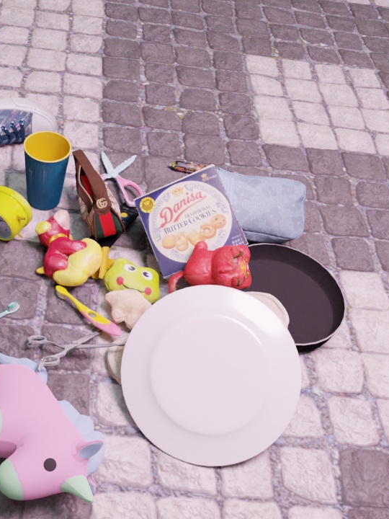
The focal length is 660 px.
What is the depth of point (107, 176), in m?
1.198
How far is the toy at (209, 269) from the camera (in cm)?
98.6
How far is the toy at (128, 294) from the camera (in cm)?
102.5
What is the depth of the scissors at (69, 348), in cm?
92.7
